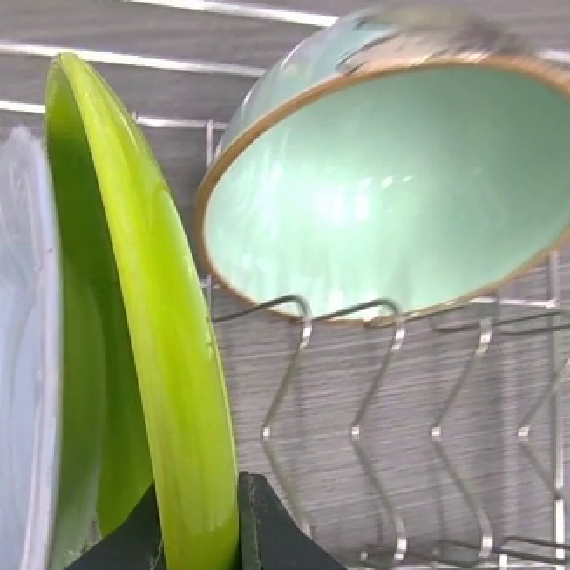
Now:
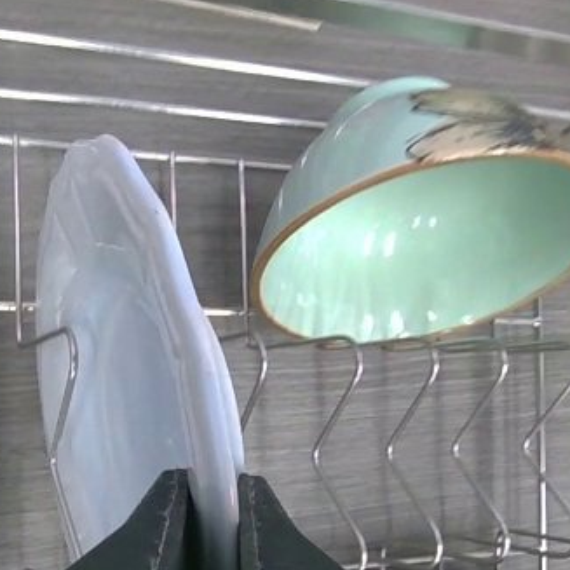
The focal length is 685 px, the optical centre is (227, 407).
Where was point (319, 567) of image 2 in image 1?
on the gripper
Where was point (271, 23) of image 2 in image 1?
out of view
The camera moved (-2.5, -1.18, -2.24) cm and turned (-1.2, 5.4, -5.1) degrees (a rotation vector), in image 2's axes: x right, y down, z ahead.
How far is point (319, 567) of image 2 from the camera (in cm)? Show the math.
Same point in image 1: it moves with the camera, so can't triangulate
Depth by eye ~ 9.0 cm
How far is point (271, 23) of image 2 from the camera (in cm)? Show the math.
Same point in image 1: out of view, so can't triangulate
Depth by eye ~ 30.8 cm
